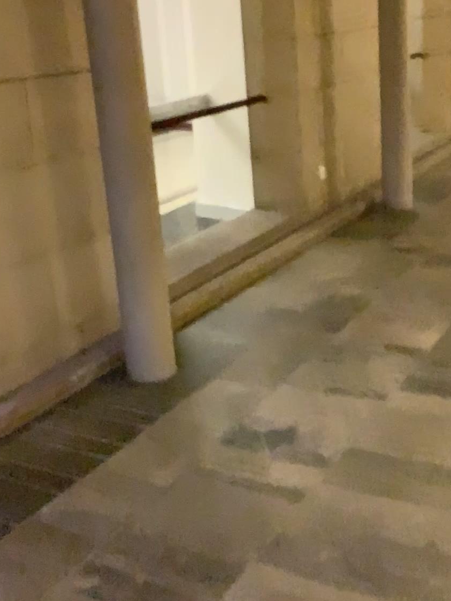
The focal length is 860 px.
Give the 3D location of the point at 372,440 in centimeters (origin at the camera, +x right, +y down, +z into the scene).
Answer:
(52, 50, 313)

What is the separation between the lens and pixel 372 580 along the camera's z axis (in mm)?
2388

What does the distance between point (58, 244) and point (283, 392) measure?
1.26 m

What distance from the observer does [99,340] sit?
4139mm

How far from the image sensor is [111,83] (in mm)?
3363

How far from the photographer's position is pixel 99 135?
348 cm

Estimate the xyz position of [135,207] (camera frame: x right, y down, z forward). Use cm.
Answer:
(-37, -38, 350)

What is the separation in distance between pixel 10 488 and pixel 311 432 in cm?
109

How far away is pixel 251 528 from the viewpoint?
2.65 metres

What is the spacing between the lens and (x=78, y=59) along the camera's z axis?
13.1 ft

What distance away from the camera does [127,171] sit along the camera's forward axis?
346 cm

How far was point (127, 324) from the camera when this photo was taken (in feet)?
12.0

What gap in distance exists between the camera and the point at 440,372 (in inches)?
143

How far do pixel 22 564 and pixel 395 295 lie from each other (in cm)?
267

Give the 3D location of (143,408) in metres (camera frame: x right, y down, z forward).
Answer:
(-0.33, 0.44, 3.53)
